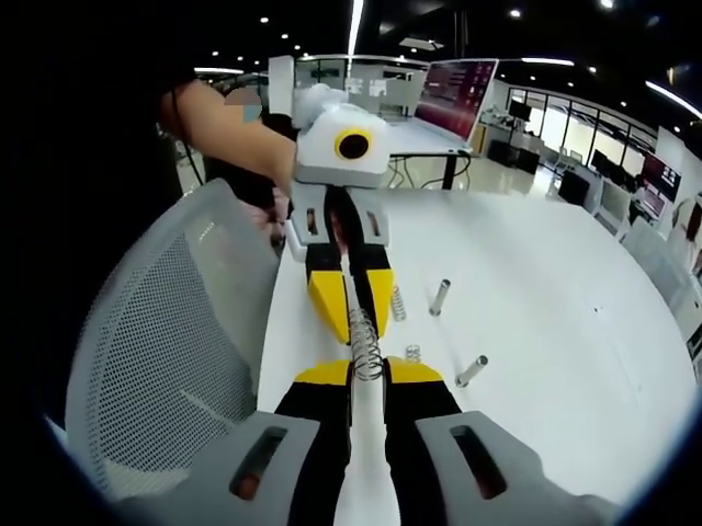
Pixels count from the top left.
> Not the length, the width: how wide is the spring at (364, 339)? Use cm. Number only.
1.6
